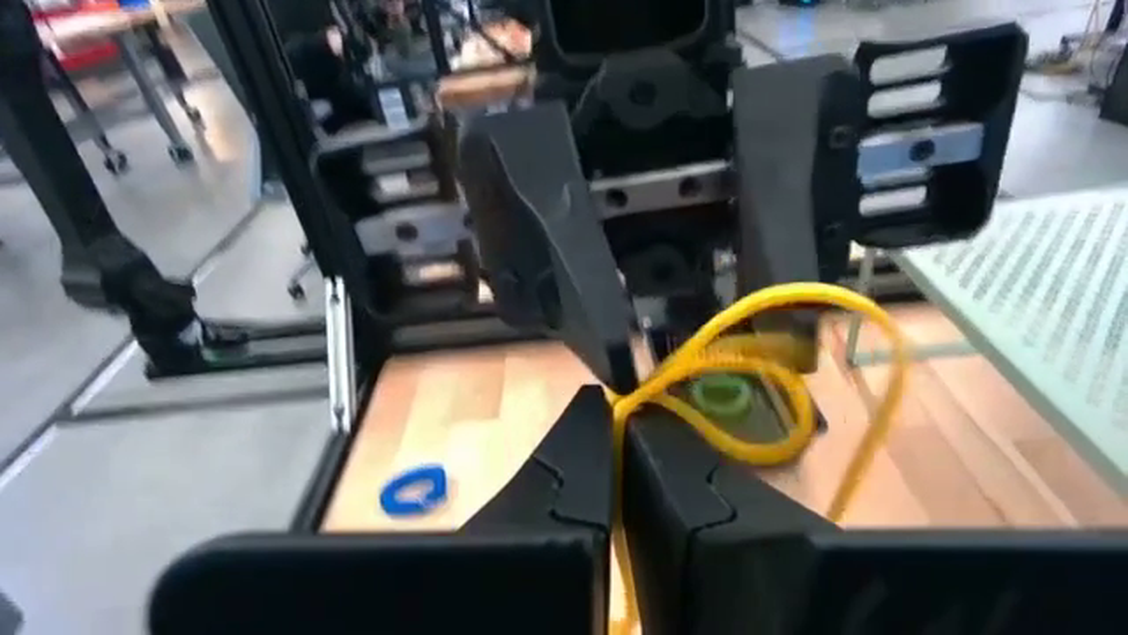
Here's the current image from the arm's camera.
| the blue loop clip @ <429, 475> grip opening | 5.7 cm. |
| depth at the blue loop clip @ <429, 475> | 50.3 cm. |
